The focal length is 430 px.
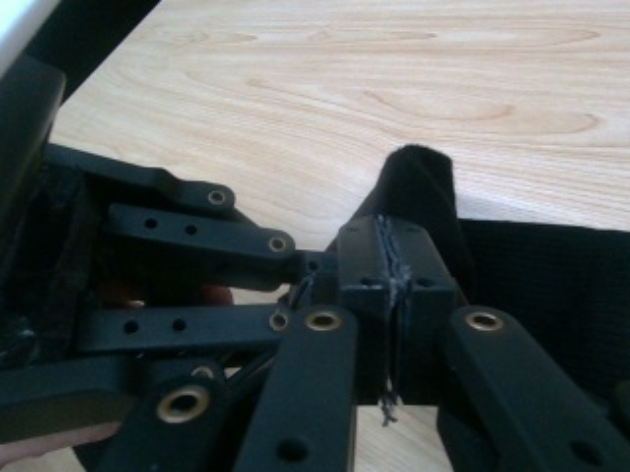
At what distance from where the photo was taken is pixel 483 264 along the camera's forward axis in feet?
0.613

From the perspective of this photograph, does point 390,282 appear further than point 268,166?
No

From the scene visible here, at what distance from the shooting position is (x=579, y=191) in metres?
0.188

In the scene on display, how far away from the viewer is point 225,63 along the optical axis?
391 millimetres

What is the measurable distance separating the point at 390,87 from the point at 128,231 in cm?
22.5

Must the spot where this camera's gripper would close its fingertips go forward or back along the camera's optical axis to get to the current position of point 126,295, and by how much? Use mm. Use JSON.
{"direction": "forward", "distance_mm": 29}

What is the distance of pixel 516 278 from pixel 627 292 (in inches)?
1.56

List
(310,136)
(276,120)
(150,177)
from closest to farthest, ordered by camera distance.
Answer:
(150,177) → (310,136) → (276,120)

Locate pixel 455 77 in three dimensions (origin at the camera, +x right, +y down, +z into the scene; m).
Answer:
(0.087, -0.098, 0.258)

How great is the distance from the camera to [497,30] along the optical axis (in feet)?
0.870

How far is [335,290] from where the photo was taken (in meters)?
0.089

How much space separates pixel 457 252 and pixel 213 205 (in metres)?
0.075

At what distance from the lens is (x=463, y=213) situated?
0.207 m

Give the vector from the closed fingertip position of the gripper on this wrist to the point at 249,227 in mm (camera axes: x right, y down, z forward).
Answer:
(-32, -9, 7)

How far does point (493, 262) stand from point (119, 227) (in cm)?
15.1

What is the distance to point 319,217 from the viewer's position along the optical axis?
0.246 metres

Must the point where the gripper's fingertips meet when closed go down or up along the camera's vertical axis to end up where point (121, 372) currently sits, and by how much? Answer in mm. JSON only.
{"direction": "down", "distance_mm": 23}

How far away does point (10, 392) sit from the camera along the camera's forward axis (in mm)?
85

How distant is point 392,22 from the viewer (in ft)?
1.040

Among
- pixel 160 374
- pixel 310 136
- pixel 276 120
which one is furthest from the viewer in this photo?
pixel 276 120

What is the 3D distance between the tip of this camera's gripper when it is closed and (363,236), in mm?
19

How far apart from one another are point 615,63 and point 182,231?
0.236 m

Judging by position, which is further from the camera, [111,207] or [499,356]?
[111,207]

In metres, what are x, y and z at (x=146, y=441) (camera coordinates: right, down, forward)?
(-0.020, 0.024, 0.051)

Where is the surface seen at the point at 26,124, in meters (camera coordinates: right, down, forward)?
(-0.066, -0.026, 0.102)

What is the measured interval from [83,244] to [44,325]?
0.082 ft

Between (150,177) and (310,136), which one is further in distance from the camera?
(310,136)
